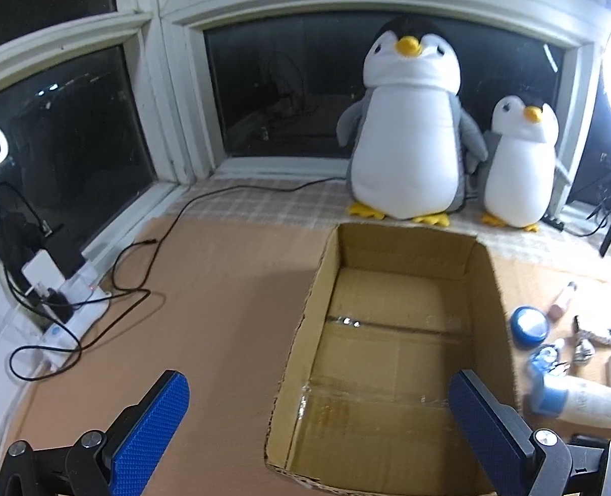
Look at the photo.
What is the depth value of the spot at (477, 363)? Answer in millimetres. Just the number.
243
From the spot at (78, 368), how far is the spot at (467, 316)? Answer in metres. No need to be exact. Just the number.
0.45
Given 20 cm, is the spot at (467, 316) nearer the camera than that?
No.
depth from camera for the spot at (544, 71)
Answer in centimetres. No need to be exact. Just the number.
34
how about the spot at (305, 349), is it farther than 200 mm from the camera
Yes.
